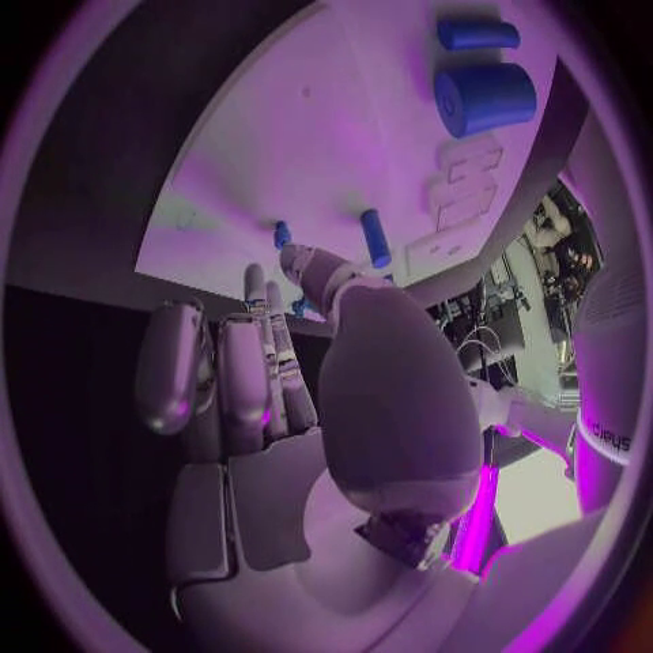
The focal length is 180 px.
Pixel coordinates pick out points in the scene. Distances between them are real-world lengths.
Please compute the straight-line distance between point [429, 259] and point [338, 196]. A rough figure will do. ~20 cm.
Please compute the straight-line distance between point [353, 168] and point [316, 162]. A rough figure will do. ~3 cm.
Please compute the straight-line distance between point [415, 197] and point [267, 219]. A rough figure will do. ~14 cm.
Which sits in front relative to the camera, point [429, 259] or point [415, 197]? Point [415, 197].
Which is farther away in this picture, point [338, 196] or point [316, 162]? Point [338, 196].
